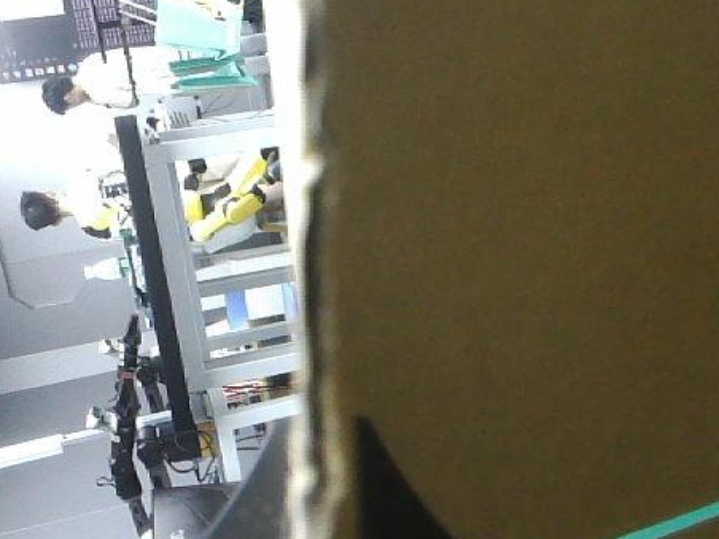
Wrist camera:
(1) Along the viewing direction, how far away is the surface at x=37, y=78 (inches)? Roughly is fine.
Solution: ~207 inches.
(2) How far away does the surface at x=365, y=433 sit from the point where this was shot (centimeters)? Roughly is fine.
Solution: ~11 centimeters.
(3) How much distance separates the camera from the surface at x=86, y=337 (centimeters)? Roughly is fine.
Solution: ~561 centimeters.
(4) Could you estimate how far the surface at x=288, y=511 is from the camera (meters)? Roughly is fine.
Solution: ~0.09 meters.
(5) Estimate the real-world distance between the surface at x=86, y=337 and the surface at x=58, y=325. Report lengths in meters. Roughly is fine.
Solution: ~0.22 meters.
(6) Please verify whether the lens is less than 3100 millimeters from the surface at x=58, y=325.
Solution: No.
